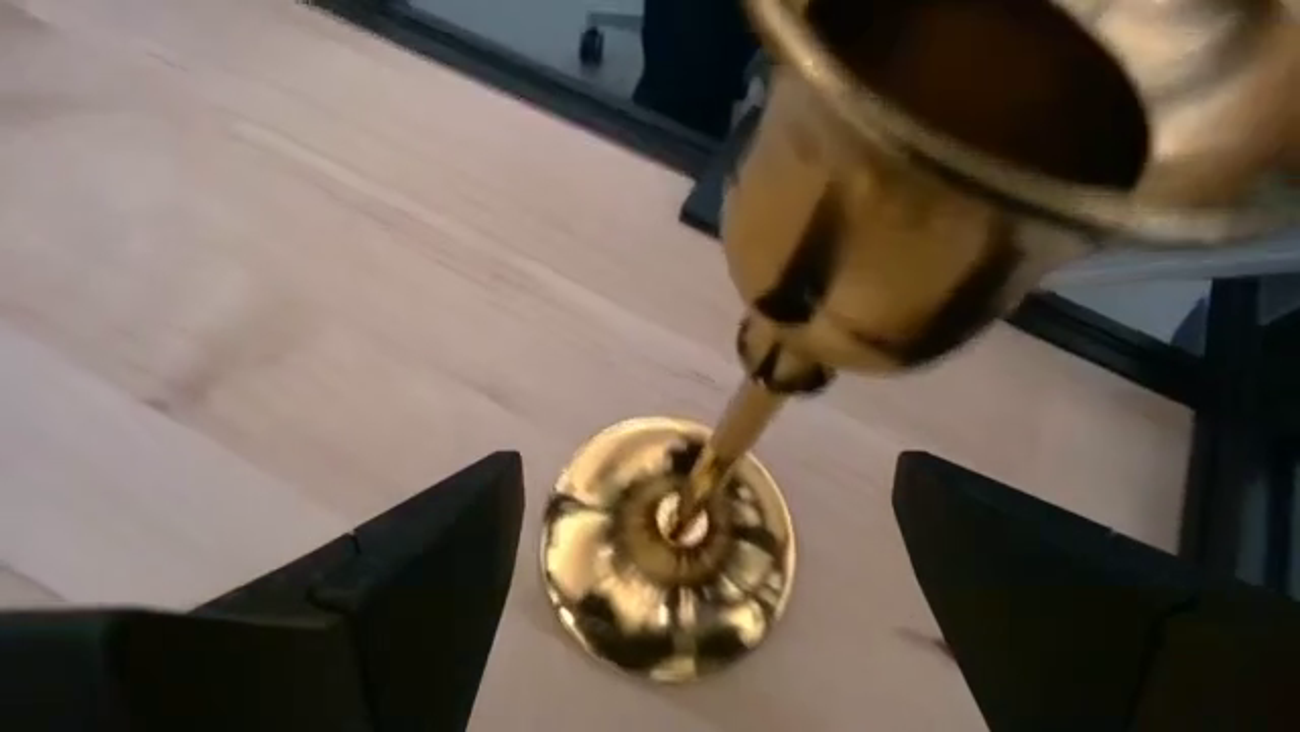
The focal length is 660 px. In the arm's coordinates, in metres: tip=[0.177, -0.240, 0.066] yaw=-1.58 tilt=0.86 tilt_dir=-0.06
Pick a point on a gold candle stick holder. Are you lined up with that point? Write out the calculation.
Gold candle stick holder: at (667, 545)
Where the gripper would land if lowered straight down: (683, 573)
Error right in the picture ≈ -0.004 m
Error up in the picture ≈ 0.006 m
Picture right, in the arm's axes = (cos(yaw), sin(yaw)) = (cos(-1.58), sin(-1.58)) = (-0.009, -1.000)
Picture up, in the arm's axes = (-sin(yaw), cos(yaw)) = (1.000, -0.009)
Move = error right * picture right + error up * picture up = -0.004 * (-0.009, -1.000) + 0.006 * (1.000, -0.009) = (0.006, 0.004) m
Goal = tip + move = (0.177, -0.240) + (0.006, 0.004) = (0.183, -0.236) m
Distance to move = sqrt(0.006^2 + 0.004^2) = 0.007 m
Lined up (within 0.02 m)? 0.007 < 0.02, so yes
